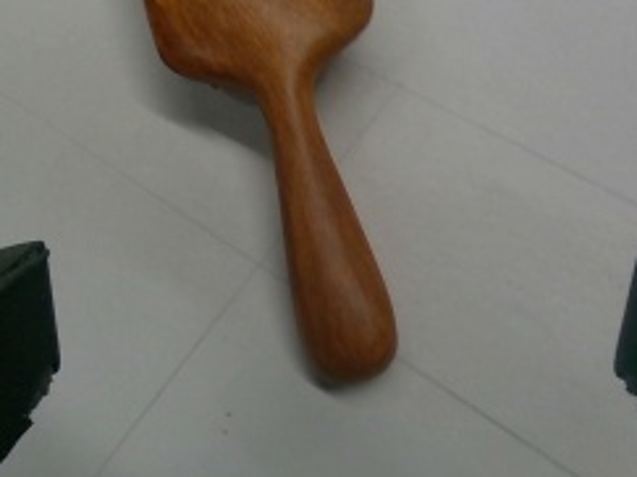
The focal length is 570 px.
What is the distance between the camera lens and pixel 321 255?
6.94 inches

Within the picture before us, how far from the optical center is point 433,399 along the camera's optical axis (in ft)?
0.597

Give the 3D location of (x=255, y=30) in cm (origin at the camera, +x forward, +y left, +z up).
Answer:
(19.6, 2.2, 7.2)

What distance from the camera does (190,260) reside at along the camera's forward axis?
0.663ft

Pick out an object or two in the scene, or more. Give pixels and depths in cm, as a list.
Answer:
- brush handle (323, 245): 17.7 cm

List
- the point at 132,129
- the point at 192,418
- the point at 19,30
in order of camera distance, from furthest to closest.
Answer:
the point at 19,30, the point at 132,129, the point at 192,418

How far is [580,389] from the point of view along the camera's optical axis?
0.182 m

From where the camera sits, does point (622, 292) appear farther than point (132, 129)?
No

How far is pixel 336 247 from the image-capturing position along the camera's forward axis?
17.7 cm

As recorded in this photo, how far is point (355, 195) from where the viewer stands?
21.0 cm

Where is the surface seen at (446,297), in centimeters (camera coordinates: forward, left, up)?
(19.5, -4.3, -2.0)

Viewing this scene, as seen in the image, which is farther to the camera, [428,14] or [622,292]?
[428,14]

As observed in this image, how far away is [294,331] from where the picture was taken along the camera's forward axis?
0.191 metres

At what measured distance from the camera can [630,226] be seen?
20.3 cm

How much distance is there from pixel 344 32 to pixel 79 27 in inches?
4.99

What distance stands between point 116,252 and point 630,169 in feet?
0.618

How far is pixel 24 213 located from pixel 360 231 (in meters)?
0.129

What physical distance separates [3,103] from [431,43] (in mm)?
181
